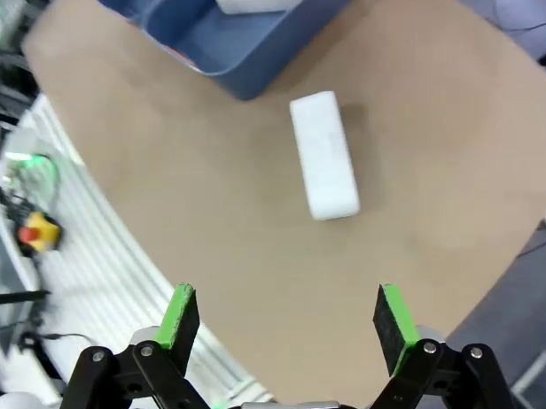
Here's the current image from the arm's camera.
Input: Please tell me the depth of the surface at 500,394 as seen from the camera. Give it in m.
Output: 0.067 m
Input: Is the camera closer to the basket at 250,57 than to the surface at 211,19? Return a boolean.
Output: true
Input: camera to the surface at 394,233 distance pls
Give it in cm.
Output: 35.4 cm
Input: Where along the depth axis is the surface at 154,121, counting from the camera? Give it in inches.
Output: 18.3 in
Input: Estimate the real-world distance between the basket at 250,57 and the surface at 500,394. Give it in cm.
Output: 35.7 cm
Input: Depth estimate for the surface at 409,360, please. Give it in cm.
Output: 9.1 cm
